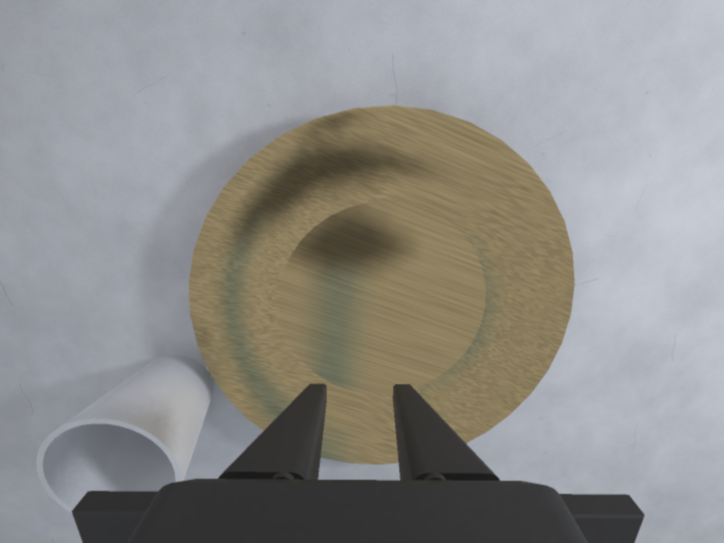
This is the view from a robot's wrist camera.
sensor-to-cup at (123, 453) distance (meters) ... 0.21
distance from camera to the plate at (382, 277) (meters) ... 0.23
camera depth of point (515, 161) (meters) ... 0.19
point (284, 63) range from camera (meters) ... 0.19
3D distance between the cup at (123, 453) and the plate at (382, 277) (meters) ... 0.20
